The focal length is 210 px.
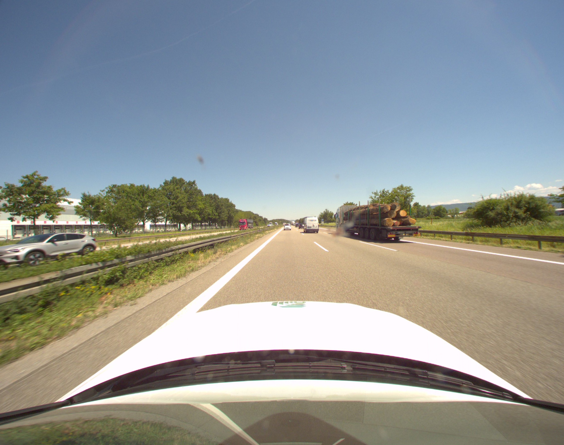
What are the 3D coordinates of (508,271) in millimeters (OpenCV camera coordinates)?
(6760, 1508, 6412)

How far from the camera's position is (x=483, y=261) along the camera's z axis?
26.1ft

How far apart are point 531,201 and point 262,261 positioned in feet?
73.7

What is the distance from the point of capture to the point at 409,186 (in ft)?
118

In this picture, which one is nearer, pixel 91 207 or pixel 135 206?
pixel 91 207

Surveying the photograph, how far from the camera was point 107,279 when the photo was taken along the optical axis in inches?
191

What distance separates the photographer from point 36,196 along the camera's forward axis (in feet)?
101

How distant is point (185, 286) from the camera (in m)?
5.30

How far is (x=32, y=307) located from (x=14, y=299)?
0.28 meters

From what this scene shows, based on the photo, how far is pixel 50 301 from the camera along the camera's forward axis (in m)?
3.73

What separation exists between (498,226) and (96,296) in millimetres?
24679

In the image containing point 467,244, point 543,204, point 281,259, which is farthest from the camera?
point 543,204

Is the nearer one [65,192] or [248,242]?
[248,242]

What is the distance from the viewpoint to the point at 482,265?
736cm

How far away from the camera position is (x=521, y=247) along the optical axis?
1157cm

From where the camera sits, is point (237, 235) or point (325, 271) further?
point (237, 235)

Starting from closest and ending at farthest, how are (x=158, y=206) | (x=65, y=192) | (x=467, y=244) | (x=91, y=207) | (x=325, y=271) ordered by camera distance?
(x=325, y=271) < (x=467, y=244) < (x=65, y=192) < (x=91, y=207) < (x=158, y=206)

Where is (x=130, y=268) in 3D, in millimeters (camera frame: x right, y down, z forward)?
(-4186, 1267, 5692)

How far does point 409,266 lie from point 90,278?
895 cm

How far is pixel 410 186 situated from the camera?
3580 centimetres

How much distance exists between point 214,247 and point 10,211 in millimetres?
40777

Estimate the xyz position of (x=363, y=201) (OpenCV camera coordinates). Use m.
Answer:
(7.55, -1.92, 20.43)

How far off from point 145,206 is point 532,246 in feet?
222
